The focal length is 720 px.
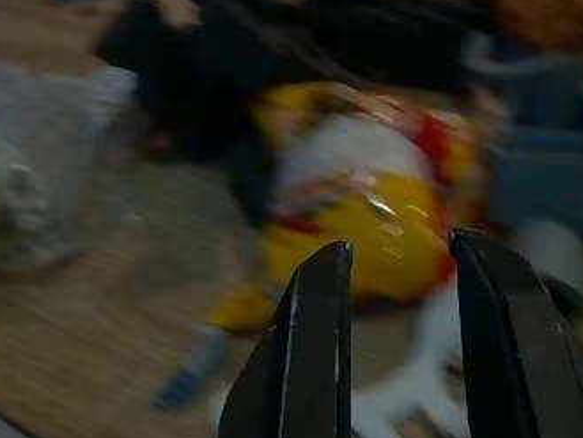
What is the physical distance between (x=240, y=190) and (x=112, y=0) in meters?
0.292

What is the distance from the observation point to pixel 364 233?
0.234 meters

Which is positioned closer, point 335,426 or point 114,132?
point 335,426

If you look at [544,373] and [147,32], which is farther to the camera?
[147,32]

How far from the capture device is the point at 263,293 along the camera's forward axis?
0.253 m

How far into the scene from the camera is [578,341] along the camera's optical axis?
0.265 ft

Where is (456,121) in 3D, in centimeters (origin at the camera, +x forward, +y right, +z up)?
(27.6, 6.3, 3.7)

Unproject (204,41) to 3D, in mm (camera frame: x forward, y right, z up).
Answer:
(298, -36, 73)

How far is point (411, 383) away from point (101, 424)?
0.327 ft

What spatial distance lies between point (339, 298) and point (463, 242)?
2.1 centimetres

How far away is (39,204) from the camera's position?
295 mm

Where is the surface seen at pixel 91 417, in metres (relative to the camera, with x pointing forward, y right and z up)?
(0.246, -0.064, -0.063)

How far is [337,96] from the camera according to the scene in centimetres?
27.4

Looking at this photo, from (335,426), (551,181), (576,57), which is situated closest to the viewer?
(335,426)

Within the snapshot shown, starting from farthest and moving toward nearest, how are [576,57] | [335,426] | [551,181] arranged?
1. [576,57]
2. [551,181]
3. [335,426]

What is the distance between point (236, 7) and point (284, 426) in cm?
24.9

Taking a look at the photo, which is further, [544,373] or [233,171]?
[233,171]

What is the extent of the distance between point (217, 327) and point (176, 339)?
1.6cm

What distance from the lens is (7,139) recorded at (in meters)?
0.321

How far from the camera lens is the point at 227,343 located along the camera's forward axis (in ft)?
0.845

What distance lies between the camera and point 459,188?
26.6 cm

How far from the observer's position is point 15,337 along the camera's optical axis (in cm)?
28.0

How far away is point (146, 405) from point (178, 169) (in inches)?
4.97
